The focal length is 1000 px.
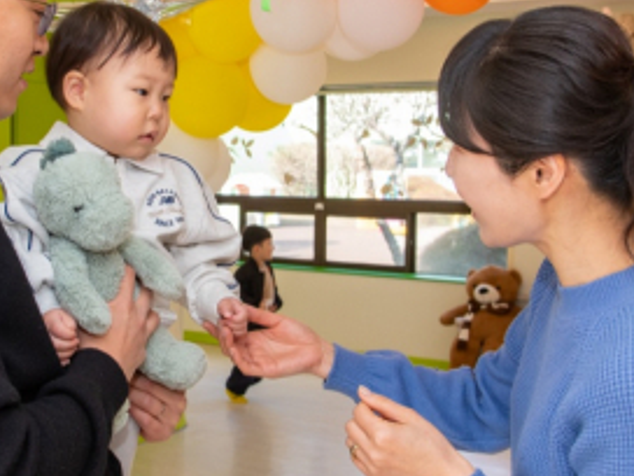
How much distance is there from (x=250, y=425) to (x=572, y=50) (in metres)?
4.97

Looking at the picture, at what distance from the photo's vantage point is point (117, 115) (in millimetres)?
1629

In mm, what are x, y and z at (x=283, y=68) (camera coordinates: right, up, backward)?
(-133, 647, -3836)

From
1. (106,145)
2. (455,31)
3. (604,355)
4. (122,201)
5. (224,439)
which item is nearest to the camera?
(604,355)

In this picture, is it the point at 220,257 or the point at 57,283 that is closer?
the point at 57,283

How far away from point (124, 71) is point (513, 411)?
800mm

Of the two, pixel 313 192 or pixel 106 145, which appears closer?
pixel 106 145

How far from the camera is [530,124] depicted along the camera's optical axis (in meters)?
1.21

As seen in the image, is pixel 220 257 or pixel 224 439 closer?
pixel 220 257

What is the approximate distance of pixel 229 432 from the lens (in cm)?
576

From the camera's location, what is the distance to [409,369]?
1.69 meters

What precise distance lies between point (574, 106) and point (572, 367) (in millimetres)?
301

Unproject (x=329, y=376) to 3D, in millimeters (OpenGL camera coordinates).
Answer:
(18, -230, -1690)

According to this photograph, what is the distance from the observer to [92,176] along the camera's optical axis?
1.37 meters

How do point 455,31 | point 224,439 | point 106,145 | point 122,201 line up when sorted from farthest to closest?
1. point 455,31
2. point 224,439
3. point 106,145
4. point 122,201

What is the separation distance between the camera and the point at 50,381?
1071 mm

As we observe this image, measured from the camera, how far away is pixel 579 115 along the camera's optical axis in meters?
1.20

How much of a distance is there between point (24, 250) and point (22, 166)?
0.17m

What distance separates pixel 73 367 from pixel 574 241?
0.63m

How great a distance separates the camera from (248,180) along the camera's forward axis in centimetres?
869

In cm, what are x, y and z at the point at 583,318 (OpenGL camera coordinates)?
(31, -9, -124)

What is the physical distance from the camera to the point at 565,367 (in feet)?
4.01

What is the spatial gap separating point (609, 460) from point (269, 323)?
71cm
